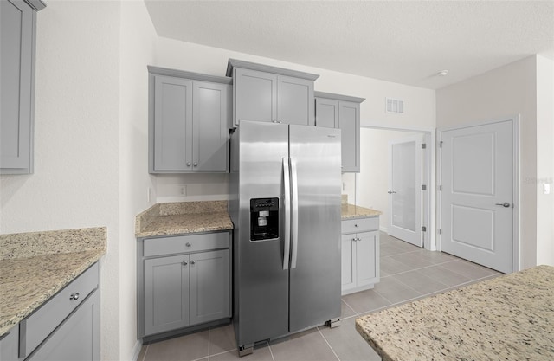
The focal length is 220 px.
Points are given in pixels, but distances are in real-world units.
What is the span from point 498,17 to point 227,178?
3182mm

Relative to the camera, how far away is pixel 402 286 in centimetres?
276

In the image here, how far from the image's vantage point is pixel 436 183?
3.93 meters

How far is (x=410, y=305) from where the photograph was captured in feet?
2.48

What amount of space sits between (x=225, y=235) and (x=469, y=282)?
314 centimetres

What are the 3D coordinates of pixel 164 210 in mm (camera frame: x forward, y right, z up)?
(2396, -1217, -329)

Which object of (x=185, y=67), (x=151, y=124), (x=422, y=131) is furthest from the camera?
(x=422, y=131)

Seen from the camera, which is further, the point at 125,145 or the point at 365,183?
the point at 365,183

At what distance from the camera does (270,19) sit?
2.19 m

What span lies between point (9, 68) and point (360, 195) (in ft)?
20.2

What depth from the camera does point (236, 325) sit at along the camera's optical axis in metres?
1.80

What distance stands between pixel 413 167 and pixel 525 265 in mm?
2040

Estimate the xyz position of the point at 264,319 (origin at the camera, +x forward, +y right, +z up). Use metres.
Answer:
(1.77, -0.10, -1.12)

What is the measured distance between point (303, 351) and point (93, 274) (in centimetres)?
160

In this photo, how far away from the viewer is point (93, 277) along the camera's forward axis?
1.31 meters

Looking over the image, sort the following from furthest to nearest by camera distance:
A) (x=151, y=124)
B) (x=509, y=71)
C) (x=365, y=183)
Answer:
1. (x=365, y=183)
2. (x=509, y=71)
3. (x=151, y=124)

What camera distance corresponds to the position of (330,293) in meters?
2.00

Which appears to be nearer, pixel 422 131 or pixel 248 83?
pixel 248 83

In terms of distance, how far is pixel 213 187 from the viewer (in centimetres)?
261

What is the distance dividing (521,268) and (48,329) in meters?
4.62

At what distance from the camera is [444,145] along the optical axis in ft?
12.5

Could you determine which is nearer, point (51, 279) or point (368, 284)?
point (51, 279)

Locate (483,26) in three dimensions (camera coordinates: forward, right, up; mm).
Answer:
(2277, 2130, 1590)
